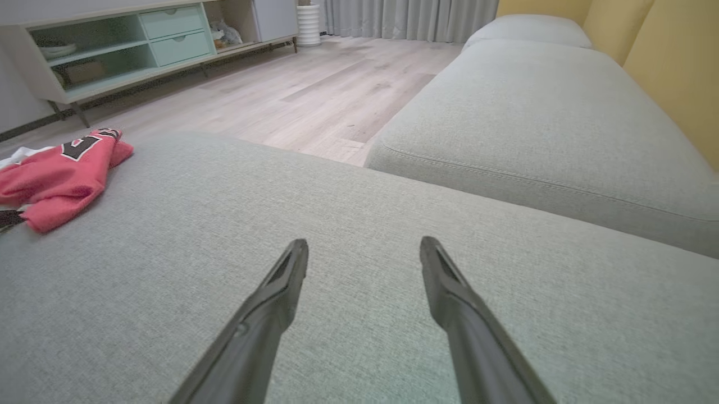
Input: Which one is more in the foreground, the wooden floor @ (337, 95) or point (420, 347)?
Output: Point (420, 347).
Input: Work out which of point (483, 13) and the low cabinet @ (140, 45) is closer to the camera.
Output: The low cabinet @ (140, 45).
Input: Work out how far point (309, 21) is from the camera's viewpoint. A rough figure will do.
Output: Approx. 2.8 m.
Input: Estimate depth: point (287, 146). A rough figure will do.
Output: Approx. 1.2 m.
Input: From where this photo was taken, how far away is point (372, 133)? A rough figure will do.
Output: Approx. 1.3 m.
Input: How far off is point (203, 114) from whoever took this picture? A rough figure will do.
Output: Approx. 1.5 m.
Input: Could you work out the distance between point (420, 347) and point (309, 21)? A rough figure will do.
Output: Approx. 3.4 m.
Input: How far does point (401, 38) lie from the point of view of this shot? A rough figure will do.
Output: Approx. 3.2 m.
